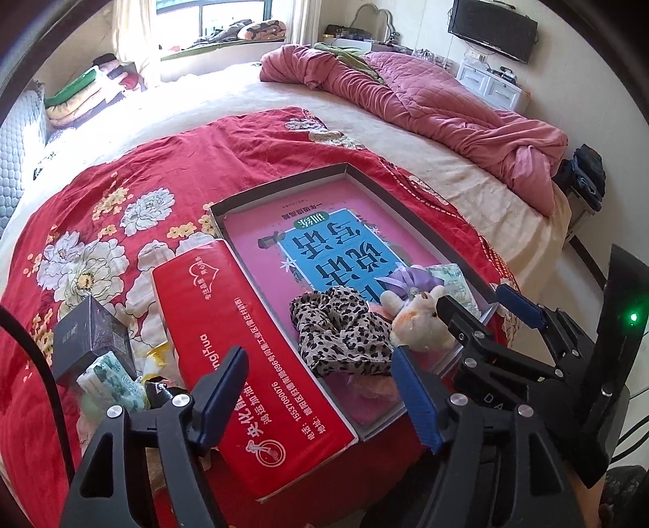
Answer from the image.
### Range to the surface at (504,374) (m)?
0.097 m

### Range to the surface at (175,161) (m)?
0.399 m

### Range to the surface at (348,132) (m)?
0.525 m

### Range to the surface at (221,157) (m)?
0.406 m

### Range to the surface at (321,488) (m)?
0.162 m

### Range to the surface at (226,381) (m)?
0.090 m

### From where this photo was taken, how far away is the surface at (437,143) (m)?
0.555 m

